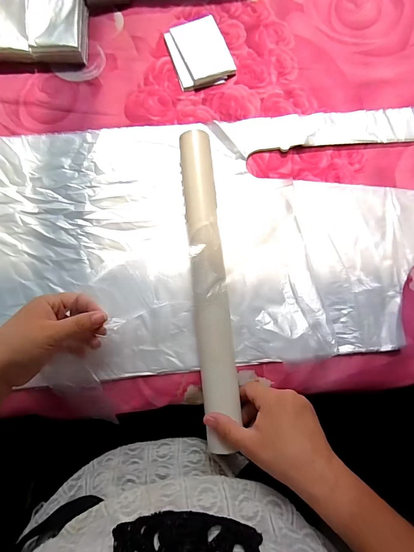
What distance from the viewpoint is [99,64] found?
41.8 cm

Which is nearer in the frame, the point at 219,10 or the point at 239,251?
the point at 239,251

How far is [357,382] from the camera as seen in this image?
362 mm

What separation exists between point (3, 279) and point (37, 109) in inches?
8.77

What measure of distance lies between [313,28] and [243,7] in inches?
4.06

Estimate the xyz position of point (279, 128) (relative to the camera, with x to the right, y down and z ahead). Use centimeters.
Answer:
(9.5, -19.4, 40.9)

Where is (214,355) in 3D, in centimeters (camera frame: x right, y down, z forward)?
(0.8, 8.5, 33.0)

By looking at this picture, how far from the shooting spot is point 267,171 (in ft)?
1.325

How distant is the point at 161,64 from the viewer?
16.45 inches

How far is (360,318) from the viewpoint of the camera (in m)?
0.366

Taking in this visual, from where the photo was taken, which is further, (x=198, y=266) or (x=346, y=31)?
(x=346, y=31)

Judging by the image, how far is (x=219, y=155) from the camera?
396mm

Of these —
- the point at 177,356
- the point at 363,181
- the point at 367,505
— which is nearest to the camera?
the point at 367,505

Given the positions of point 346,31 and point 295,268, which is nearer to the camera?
point 295,268

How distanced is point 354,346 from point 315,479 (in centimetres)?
15.9

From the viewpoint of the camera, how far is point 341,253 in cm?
38.2

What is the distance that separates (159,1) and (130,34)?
0.202ft

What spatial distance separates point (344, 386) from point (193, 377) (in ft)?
0.583

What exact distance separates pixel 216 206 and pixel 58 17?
31.6 cm

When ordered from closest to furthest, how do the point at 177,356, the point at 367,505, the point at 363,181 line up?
1. the point at 367,505
2. the point at 177,356
3. the point at 363,181

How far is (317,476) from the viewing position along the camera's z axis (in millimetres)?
259

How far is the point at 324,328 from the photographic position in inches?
13.14

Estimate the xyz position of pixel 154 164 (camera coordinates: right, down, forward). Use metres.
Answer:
(-0.066, -0.140, 0.393)
